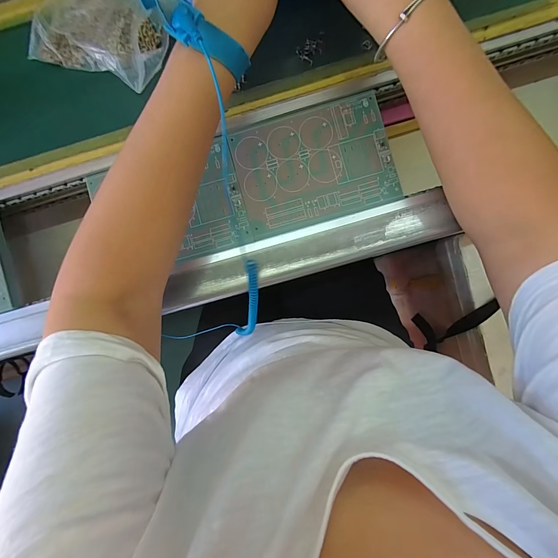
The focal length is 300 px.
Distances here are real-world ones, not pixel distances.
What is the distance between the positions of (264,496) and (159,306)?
17.2cm

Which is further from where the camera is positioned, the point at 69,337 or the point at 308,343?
the point at 308,343

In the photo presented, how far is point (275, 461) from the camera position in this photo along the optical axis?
208 millimetres

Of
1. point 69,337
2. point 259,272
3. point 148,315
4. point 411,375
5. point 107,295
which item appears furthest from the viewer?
point 259,272

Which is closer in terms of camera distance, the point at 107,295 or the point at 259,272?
the point at 107,295

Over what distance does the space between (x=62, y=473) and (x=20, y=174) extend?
0.341 meters

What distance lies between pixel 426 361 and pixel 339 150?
0.235m

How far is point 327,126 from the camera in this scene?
0.340 m

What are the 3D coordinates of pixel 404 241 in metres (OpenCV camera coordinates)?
(0.131, -0.039, 0.324)

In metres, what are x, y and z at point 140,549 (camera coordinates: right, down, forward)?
(-0.066, 0.129, 0.142)

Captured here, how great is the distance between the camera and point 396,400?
0.878 ft

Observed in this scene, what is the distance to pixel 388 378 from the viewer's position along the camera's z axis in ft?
0.921

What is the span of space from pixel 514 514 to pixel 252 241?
0.931 ft

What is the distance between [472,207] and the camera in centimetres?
28.8

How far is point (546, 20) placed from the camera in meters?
0.329

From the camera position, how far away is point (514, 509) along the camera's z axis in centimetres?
16.7

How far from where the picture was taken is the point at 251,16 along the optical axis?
0.239m

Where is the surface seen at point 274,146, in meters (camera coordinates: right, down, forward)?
(-0.006, -0.148, 0.340)

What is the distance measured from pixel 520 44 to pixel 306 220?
301 mm

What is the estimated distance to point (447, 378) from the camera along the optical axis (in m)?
0.270

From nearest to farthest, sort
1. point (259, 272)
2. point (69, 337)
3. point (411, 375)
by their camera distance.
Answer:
1. point (69, 337)
2. point (411, 375)
3. point (259, 272)

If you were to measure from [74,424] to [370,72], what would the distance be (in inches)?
16.03

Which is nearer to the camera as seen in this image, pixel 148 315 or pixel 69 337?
pixel 69 337
